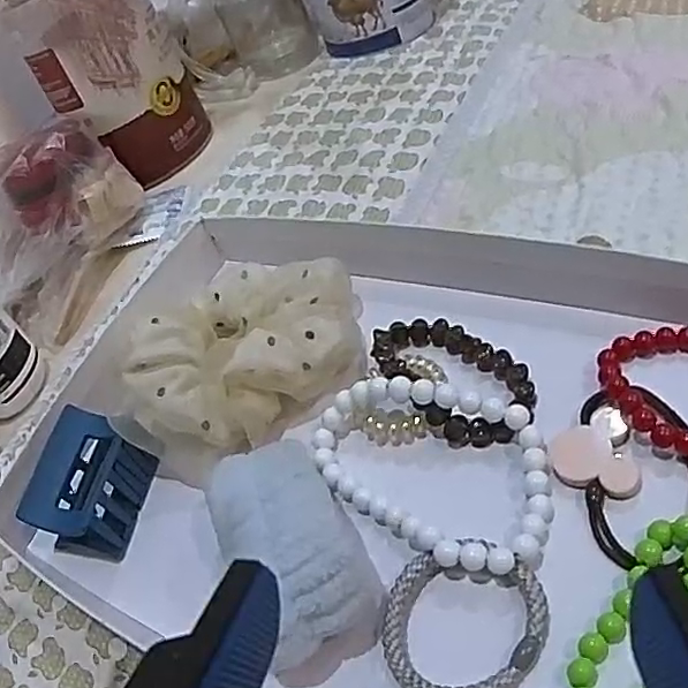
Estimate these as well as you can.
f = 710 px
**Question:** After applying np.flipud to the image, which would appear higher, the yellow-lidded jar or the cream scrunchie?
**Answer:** the cream scrunchie

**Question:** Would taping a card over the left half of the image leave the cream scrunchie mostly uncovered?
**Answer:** no

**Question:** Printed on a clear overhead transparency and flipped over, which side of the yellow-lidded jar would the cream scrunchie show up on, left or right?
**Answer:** left

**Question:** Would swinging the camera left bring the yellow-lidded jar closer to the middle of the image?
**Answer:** yes

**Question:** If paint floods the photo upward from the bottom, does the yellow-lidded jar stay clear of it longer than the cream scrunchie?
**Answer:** yes

